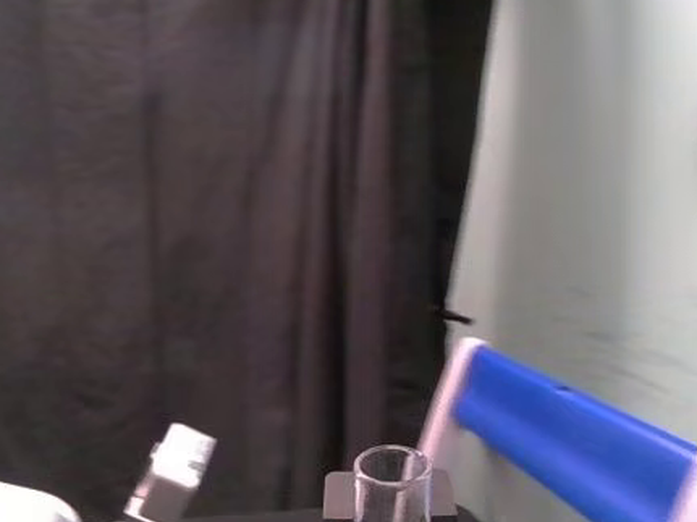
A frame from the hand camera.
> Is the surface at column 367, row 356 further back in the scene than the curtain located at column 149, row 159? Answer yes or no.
no
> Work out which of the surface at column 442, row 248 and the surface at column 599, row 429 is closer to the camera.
the surface at column 599, row 429
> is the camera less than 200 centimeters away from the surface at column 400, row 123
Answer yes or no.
yes
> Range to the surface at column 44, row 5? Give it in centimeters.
119 centimeters
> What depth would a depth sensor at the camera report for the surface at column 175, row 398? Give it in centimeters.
126 centimeters
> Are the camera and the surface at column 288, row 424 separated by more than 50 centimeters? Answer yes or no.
yes
